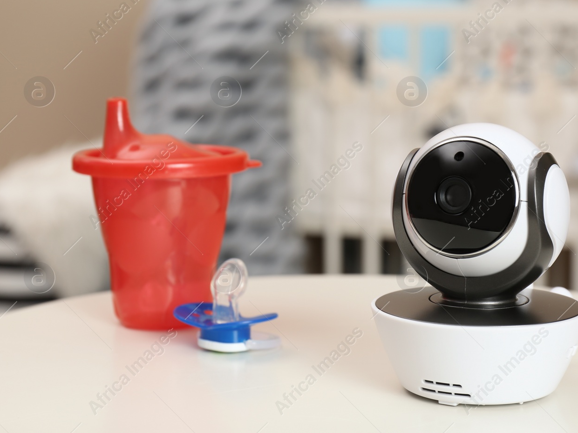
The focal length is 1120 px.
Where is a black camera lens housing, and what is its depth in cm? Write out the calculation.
Pixel: (462, 197)
Opposite edges: (443, 252), (481, 142)
Size in pixels = √((481 - 443)² + (252 - 142)²) = 116 px
Physical size ≈ 5.1 cm
Depth = focal length × physical size / size in pixels = 1120 × 5.1 / 116 = 49.2 cm
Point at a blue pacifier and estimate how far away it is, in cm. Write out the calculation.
Pixel: (227, 314)
Opposite edges: (213, 275), (242, 351)
Size in pixels = √((242 - 213)² + (351 - 275)²) = 81 px
Physical size ≈ 4.2 cm
Depth = focal length × physical size / size in pixels = 1120 × 4.2 / 81 = 58.1 cm
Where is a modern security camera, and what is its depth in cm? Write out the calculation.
Pixel: (480, 271)
Opposite edges: (480, 123), (480, 403)
Size in pixels = 403 - 123 = 280 px
Physical size ≈ 12.2 cm
Depth = focal length × physical size / size in pixels = 1120 × 12.2 / 280 = 48.8 cm
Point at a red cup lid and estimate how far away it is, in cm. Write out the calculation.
Pixel: (153, 153)
Opposite edges: (78, 152), (259, 165)
Size in pixels = √((259 - 78)² + (165 - 152)²) = 181 px
Physical size ≈ 9.8 cm
Depth = focal length × physical size / size in pixels = 1120 × 9.8 / 181 = 60.6 cm
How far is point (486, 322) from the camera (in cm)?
48.4
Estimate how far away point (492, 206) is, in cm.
48.4
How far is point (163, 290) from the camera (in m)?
0.607
